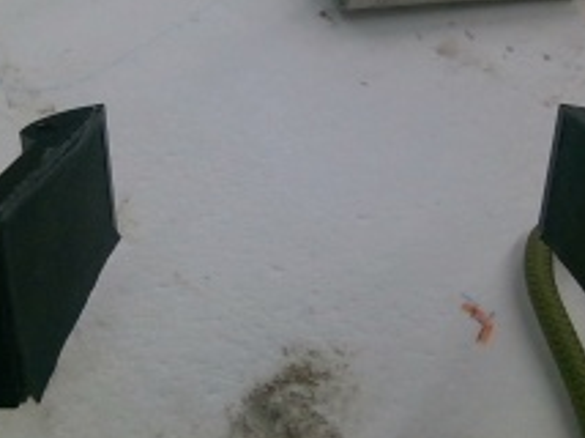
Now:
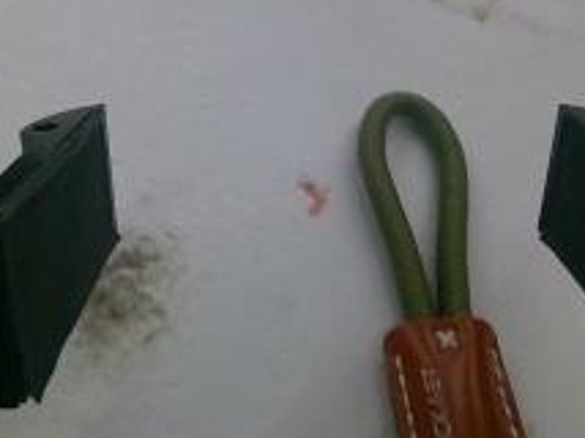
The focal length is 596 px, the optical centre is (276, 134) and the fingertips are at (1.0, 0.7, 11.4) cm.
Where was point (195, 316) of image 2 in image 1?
out of view
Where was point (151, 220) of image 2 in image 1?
[317, 333]
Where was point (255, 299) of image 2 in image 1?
[432, 431]
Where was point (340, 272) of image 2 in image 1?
[517, 408]
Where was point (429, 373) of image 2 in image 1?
out of view
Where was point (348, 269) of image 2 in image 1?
[524, 404]
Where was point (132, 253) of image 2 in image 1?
[302, 368]
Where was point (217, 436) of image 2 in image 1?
out of view
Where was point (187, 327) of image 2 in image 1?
out of view
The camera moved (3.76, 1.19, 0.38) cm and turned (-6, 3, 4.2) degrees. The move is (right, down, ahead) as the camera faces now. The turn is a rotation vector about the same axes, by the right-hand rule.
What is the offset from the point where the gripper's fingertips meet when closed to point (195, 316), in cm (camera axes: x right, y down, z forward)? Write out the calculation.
Match in image 1: out of view, so can't triangulate
Depth ≈ 13.7 cm
Right of the camera = (x - centre x) * depth / focal length = (195 - 276) * 13.7 / 596 = -1.9 cm
Down from the camera = (y - centre y) * depth / focal length = (316 - 134) * 13.7 / 596 = 4.2 cm
From the fingertips = (right, down, depth) - fingertips = (-1.9, 4.2, 13.7) - (1.0, 0.7, 11.4) = (-2.9, 3.5, 2.3) cm
Between the fingers? no
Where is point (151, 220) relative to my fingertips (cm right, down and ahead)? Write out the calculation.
Match in image 1: (317, 333)
Lens distortion: small
Without the rotation = (317, 333) rotated by (6, -3, -4.2) degrees = (297, 263)
Parallax in x = 297 - 151 = 146 px
Pixels from centre = 297 - 276 = 21 px
Depth = (focal length * move right - pixels from centre * move ahead) / parallax = (596 * 3.76 - 21 * 0.38) / 146 = (2240.96 - 7.98) / 146 = 2232.98 / 146 = 15.3 cm
Right of the camera = (x - centre x) * depth / focal length = (151 - 276) * 15.3 / 596 = -3.2 cm
Down from the camera = (y - centre y) * depth / focal length = (220 - 134) * 15.3 / 596 = 2.2 cm
From the fingertips = (right, down, depth) - fingertips = (-3.2, 2.2, 15.3) - (1.0, 0.7, 11.4) = (-4.2, 1.5, 3.9) cm
Between the fingers? no
